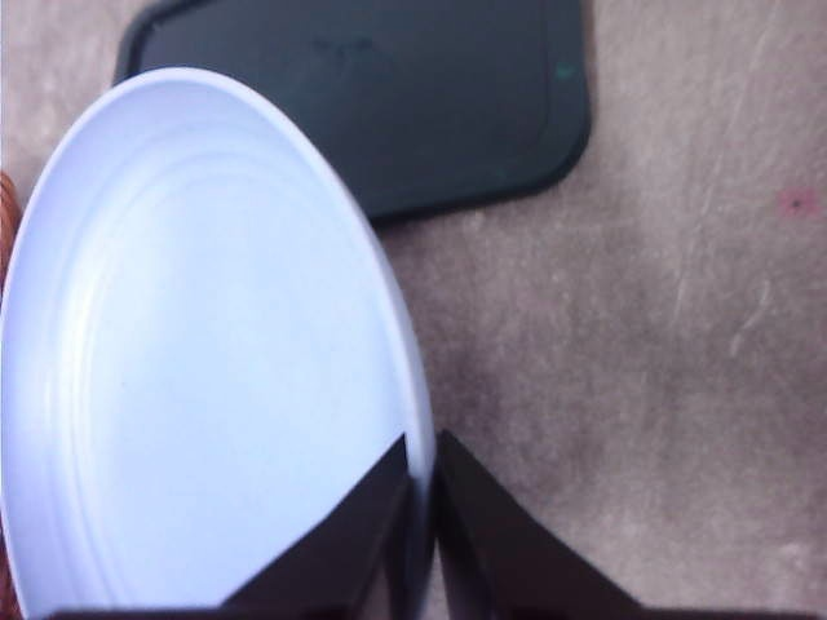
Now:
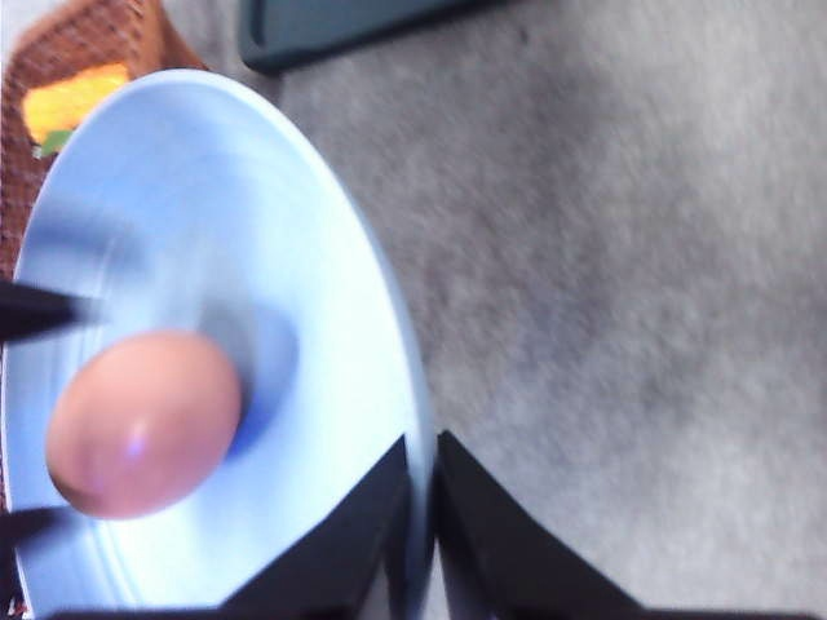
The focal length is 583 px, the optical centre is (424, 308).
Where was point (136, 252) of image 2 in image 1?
out of view
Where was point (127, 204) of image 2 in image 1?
out of view
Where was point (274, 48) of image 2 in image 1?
hidden
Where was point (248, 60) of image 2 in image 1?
hidden
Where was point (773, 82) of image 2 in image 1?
[522, 325]
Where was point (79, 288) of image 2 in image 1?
out of view
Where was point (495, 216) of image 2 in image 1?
hidden
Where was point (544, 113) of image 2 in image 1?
hidden
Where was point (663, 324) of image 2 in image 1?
hidden
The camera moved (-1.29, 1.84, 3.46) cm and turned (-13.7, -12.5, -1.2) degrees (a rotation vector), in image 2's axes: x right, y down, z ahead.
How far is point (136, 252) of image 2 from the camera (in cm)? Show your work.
Same point in image 1: out of view, so can't triangulate
Depth ≈ 19.6 cm
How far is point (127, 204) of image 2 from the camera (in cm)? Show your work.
Same point in image 1: out of view, so can't triangulate
Depth ≈ 18.7 cm
